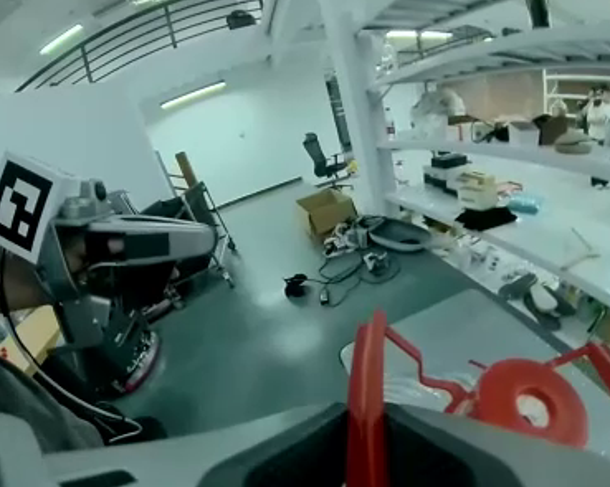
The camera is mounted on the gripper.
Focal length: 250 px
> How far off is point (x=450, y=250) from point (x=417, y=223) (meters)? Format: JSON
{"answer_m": 0.67}
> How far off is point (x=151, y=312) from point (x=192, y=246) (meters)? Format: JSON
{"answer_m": 2.24}
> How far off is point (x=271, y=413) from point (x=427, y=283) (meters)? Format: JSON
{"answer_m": 1.05}
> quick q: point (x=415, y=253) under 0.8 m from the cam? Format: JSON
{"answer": false}
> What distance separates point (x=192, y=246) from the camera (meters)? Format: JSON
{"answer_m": 0.21}
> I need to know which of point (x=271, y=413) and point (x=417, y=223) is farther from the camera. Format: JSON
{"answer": "point (x=417, y=223)"}
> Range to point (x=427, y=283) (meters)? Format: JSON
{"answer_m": 1.28}
